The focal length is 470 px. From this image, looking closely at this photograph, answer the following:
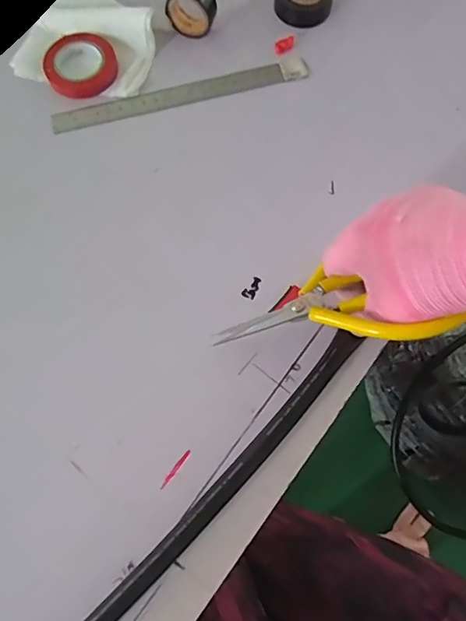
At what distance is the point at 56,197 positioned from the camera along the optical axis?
1.846ft

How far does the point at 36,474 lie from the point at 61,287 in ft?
0.70

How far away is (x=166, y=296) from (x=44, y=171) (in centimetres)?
20.6

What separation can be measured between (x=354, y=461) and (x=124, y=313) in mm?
726

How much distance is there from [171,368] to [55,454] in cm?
16.7

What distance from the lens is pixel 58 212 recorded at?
565mm

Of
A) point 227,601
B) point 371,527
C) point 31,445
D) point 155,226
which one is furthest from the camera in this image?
point 371,527

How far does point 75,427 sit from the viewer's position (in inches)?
19.19

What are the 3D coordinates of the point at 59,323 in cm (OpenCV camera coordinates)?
(-19.8, 1.5, 53.6)

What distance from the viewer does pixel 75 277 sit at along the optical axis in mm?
560

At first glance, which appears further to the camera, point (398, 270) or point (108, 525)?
point (108, 525)

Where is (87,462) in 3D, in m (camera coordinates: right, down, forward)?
(-0.145, 0.152, 0.468)

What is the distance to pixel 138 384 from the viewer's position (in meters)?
0.55

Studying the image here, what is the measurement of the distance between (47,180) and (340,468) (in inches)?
33.86

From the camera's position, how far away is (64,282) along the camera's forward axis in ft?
1.82

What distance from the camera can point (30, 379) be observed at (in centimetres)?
48.8

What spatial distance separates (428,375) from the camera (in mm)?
820

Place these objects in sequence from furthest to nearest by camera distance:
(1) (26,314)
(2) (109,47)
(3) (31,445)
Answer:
(1) (26,314), (3) (31,445), (2) (109,47)

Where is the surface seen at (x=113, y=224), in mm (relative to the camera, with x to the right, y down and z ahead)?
(-150, -108, 590)

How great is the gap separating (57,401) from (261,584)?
0.873 ft

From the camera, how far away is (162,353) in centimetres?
57.7

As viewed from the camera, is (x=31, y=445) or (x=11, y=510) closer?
(x=11, y=510)

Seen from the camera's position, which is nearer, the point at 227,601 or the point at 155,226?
the point at 227,601
